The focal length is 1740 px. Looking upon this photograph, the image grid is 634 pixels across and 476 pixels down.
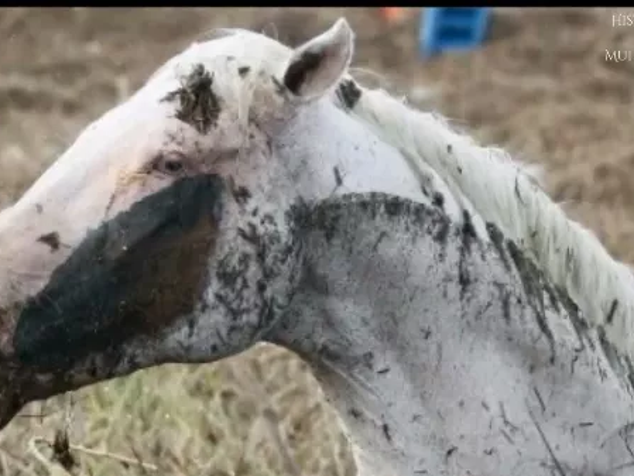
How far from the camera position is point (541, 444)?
120 inches

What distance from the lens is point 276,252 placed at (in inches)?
113

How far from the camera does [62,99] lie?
1210 centimetres

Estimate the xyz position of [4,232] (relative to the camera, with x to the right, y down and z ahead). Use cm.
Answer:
(-50, -1, 276)

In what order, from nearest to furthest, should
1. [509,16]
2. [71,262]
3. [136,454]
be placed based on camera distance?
[71,262]
[136,454]
[509,16]

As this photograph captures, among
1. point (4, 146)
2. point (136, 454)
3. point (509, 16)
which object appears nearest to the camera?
point (136, 454)

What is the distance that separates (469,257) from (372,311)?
0.20 metres

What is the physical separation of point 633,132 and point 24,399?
321 inches

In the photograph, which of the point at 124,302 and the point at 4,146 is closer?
the point at 124,302

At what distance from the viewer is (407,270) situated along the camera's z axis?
2971mm

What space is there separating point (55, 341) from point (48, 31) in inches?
490

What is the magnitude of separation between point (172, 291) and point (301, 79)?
41 centimetres

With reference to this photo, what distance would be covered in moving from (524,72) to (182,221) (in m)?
10.7

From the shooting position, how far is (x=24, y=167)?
9.55 metres

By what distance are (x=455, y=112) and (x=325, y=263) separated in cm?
882

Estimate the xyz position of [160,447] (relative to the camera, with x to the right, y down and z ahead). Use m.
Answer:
(-0.44, 0.59, 4.90)

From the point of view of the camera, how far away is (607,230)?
27.7ft

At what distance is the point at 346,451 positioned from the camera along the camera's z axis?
4.85m

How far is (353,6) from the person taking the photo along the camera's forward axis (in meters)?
15.4

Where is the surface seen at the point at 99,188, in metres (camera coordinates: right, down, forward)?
(-0.35, -0.08, 2.81)

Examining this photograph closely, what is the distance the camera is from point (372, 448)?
3.07 meters

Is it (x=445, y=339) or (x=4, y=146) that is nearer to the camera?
(x=445, y=339)

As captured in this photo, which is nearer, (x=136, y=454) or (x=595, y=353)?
(x=595, y=353)
